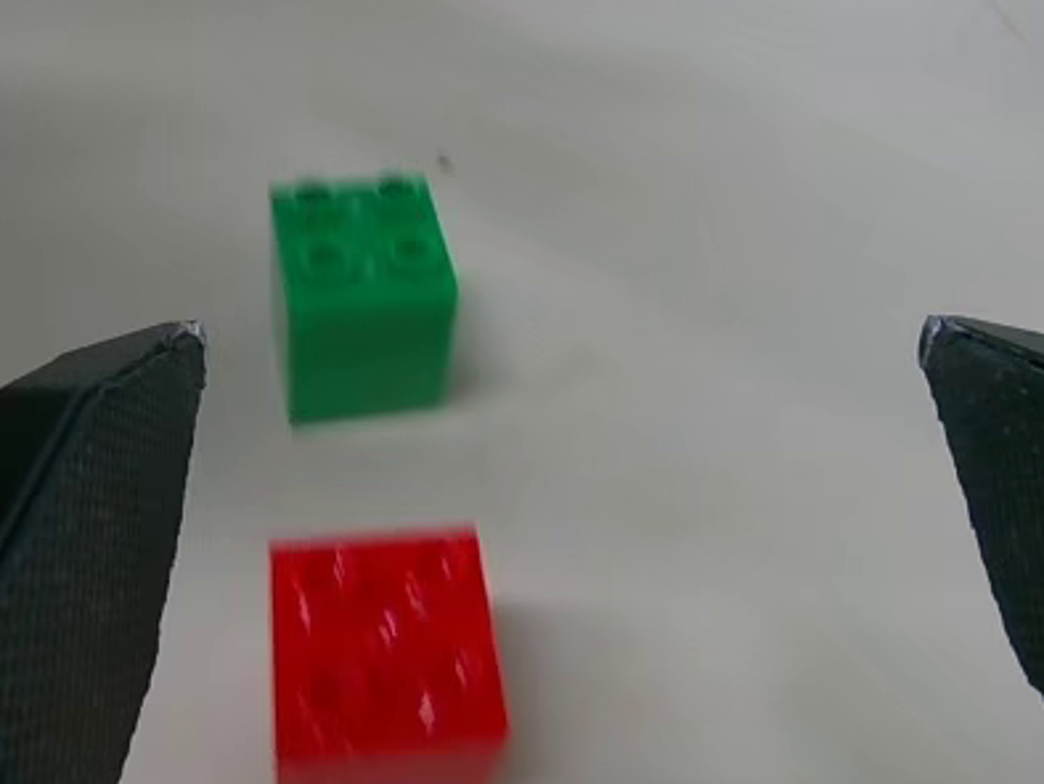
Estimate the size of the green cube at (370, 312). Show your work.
Actual span: about 4.6 cm
Endpoints: (359, 181), (379, 414)
Span in the image = sqrt((379 - 359)^2 + (414 - 181)^2) = 234 px
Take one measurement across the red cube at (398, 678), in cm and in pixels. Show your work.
Actual span: about 3.0 cm
Endpoints: (275, 688), (499, 671)
Span in the image = sqrt((499 - 275)^2 + (688 - 671)^2) = 225 px
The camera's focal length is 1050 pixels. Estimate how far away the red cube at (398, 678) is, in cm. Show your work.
Distance = focal length * actual span / span in the image = 1050 * 3.0 / 225 = 14.0 cm
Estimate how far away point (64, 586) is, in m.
0.068
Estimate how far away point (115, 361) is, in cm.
8.4
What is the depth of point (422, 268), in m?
0.191
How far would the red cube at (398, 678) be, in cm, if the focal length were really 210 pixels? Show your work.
Distance = focal length * actual span / span in the image = 210 * 3.0 / 225 = 2.8 cm
